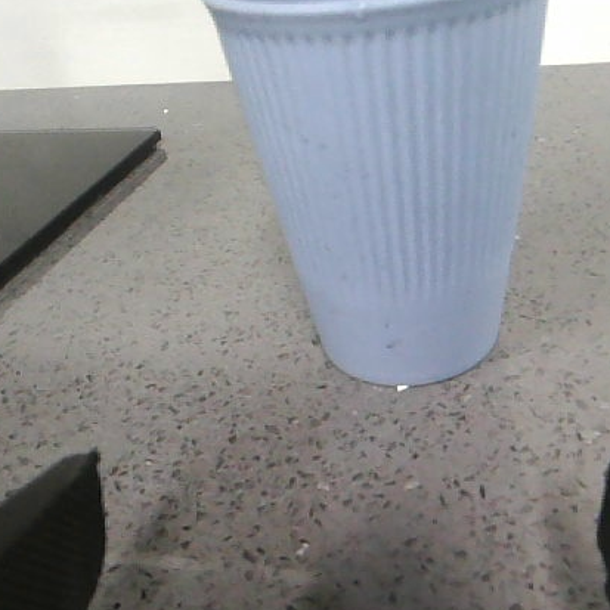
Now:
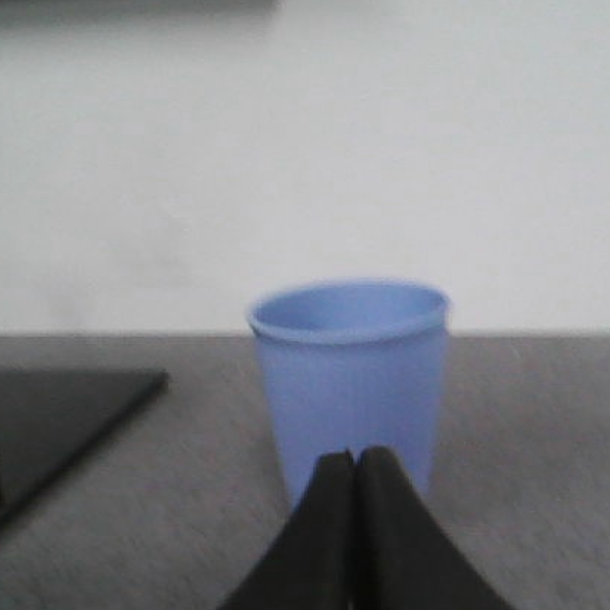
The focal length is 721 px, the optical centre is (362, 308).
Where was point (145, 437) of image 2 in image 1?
[131, 215]
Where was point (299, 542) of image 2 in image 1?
on the gripper
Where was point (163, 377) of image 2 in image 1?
[151, 137]
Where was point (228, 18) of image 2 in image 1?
out of view
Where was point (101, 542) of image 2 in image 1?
[64, 357]
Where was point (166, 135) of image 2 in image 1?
out of view
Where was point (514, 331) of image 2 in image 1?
out of view
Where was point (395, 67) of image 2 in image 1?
out of view
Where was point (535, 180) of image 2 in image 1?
out of view
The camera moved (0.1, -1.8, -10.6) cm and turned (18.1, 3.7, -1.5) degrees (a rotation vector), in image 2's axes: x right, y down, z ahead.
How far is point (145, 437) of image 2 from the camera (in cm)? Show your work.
Match in image 1: (131, 215)
Lens distortion: small
With the camera's turn undone = (131, 215) rotated by (-18.1, -3.7, 1.5) degrees = (76, 439)
Parallax in x = 76 - 145 = -69 px
Pixels from centre = 76 - 362 = -286 px
Depth = (focal length * move right - pixels from centre * move ahead) / parallax = (721 * 0.1 - (-286) * (-10.6)) / (-69) = (72.1 - 3031.6) / (-69) = -2959.5 / (-69) = 42.9 cm
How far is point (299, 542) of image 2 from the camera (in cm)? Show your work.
Match in image 1: it moves with the camera, so can't triangulate
Depth by eye: about 8.0 cm
